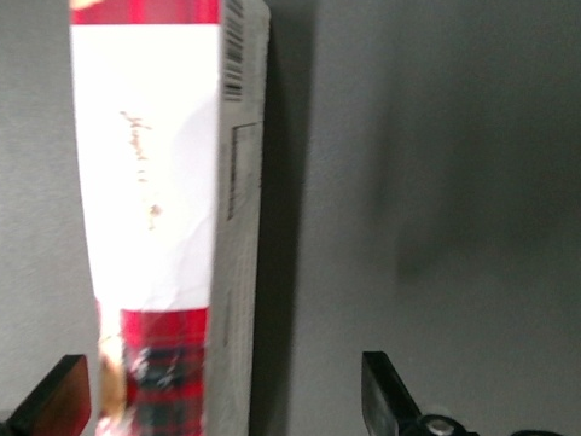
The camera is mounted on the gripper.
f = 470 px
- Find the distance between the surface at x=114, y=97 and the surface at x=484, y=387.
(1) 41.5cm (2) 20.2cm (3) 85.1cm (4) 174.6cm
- 2
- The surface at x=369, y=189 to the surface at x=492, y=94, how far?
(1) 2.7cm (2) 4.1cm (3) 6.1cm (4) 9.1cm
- 3
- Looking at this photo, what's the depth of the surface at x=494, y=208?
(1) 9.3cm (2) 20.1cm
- 2
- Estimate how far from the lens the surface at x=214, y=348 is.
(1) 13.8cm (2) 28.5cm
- 1
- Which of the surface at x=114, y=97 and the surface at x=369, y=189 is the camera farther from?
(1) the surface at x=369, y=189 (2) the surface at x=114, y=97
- 1
